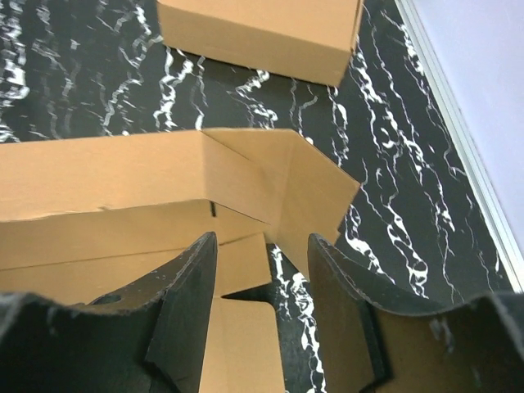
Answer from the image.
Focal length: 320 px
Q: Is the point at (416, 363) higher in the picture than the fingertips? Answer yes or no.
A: No
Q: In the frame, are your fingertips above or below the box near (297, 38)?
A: Below
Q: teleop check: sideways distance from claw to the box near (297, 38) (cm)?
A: 4.4 centimeters right
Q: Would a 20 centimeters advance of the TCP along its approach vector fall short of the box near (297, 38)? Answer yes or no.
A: Yes
